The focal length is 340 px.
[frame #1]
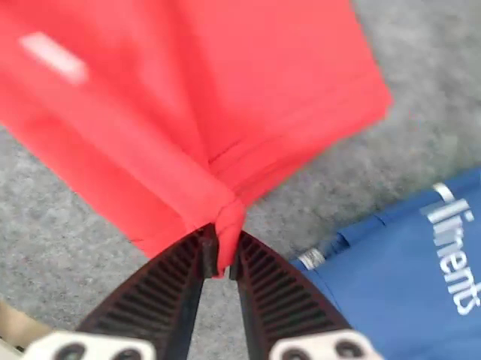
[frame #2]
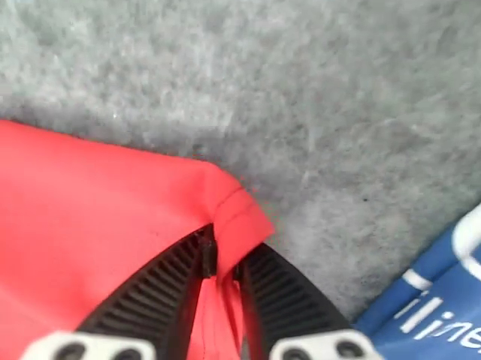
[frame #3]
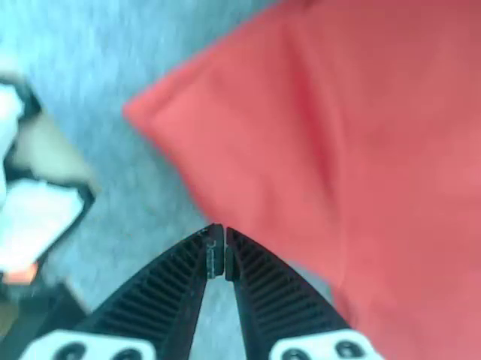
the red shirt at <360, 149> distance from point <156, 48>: 10.9cm
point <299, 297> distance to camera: 9.3cm
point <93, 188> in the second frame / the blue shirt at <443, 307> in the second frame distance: 14.2cm
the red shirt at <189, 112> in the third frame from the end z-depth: 14.9cm
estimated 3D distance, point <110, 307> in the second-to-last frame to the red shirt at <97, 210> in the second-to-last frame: 5.9cm
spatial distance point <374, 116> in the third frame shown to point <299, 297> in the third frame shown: 10.7cm
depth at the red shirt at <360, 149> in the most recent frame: 17.4cm
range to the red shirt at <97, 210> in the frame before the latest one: 13.5cm
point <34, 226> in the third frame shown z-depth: 17.6cm
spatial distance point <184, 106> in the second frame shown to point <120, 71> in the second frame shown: 2.5cm
